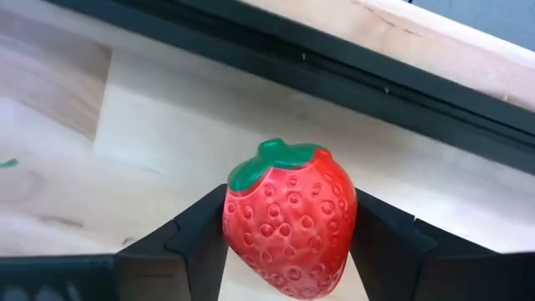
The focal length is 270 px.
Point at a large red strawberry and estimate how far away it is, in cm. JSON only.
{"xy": [290, 211], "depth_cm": 7.1}
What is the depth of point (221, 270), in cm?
8.8
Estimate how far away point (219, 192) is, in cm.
9.5
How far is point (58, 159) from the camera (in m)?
0.118
